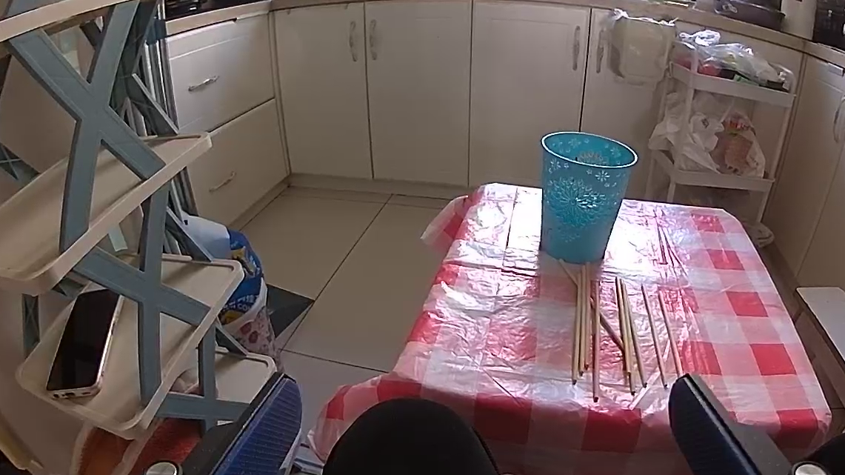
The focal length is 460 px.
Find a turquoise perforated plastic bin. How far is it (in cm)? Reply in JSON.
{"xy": [586, 170], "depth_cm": 56.4}
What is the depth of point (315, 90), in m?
1.525
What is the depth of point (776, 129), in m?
1.256
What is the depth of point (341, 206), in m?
1.646
